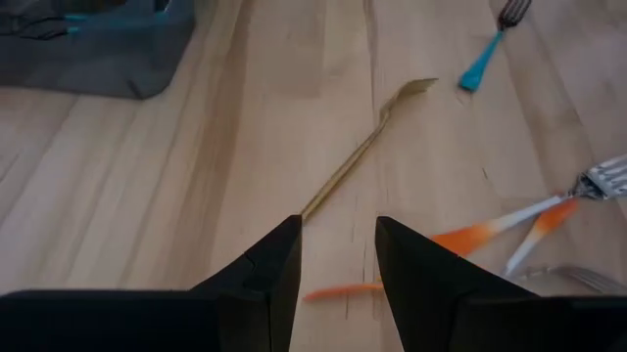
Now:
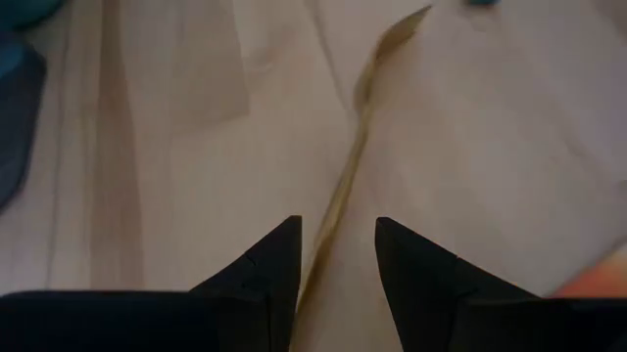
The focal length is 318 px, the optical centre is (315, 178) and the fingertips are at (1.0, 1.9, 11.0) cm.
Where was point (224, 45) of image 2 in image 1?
[313, 55]
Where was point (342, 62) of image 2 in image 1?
[379, 90]
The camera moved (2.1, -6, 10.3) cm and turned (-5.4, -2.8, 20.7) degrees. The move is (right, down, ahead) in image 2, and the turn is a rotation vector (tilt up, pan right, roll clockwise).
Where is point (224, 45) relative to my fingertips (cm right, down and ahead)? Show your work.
In image 1: (313, 55)
Lens distortion: small
Corrected for the turn = (313, 55) rotated by (5.4, 2.8, -20.7) degrees = (278, 26)
Disparity in x = 278 - 224 = 54 px
Pixels from centre = 278 - 315 = -37 px
Depth = (focal length · move right - pixels from centre · move ahead) / disparity = (318 · 2.1 - (-37) · 10.3) / 54 = (667.8 - (-381.1)) / 54 = 1048.9 / 54 = 19.4 cm
Right of the camera = (x - centre x) · depth / focal length = (224 - 315) · 19.4 / 318 = -5.6 cm
Down from the camera = (y - centre y) · depth / focal length = (45 - 178) · 19.4 / 318 = -8.1 cm
Offset = (right, down, depth) - fingertips = (-5.6, -8.1, 19.4) - (1.0, 1.9, 11.0) = (-6.6, -10.0, 8.4) cm
Between the fingers? no
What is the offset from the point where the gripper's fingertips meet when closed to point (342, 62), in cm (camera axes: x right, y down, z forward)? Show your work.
In image 1: (379, 90)
Lens distortion: small
Corrected for the turn = (379, 90) rotated by (5.4, 2.8, -20.7) degrees = (355, 36)
Disparity in y = 36 - 62 = -26 px
Pixels from centre = 36 - 178 = -142 px
Depth = (focal length · move down - pixels from centre · move ahead) / disparity = (318 · (-6) - (-142) · 10.3) / (-26) = (-1908 - (-1462.6)) / (-26) = -445.4 / (-26) = 17.1 cm
Right of the camera = (x - centre x) · depth / focal length = (342 - 315) · 17.1 / 318 = 1.5 cm
Down from the camera = (y - centre y) · depth / focal length = (62 - 178) · 17.1 / 318 = -6.2 cm
Offset = (right, down, depth) - fingertips = (1.5, -6.2, 17.1) - (1.0, 1.9, 11.0) = (0.5, -8.1, 6.1) cm
Between the fingers? no
